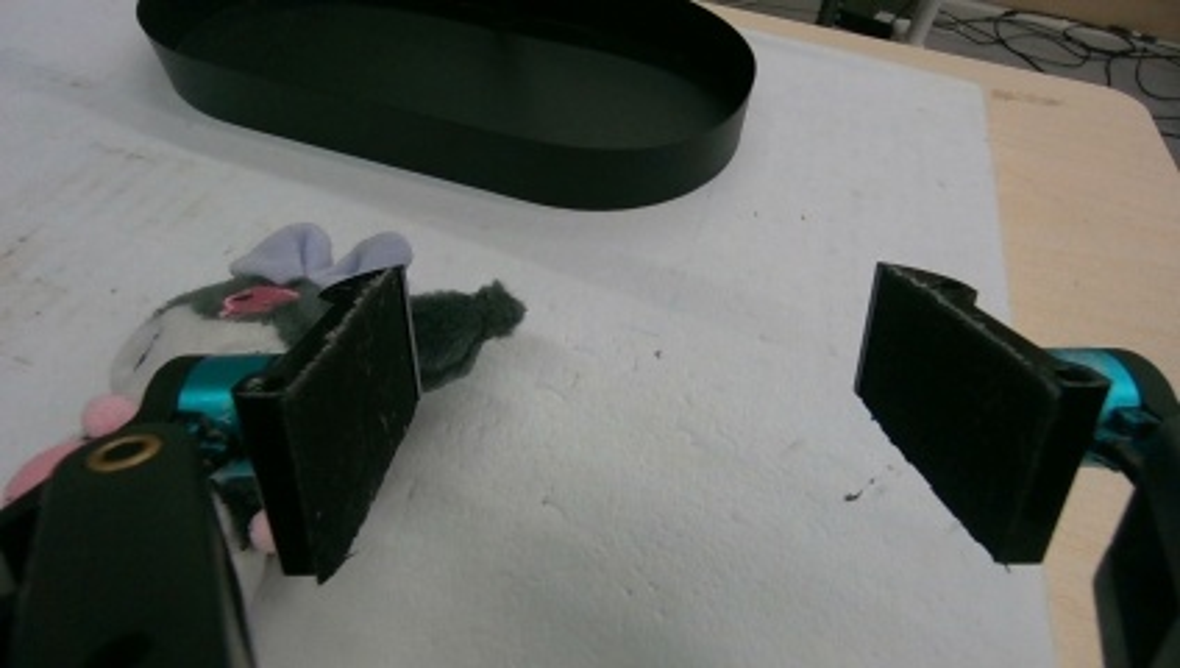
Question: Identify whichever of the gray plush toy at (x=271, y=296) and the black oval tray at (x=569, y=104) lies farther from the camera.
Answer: The black oval tray is the farther one.

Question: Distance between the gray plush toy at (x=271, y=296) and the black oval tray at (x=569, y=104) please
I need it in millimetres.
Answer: Around 198 mm.

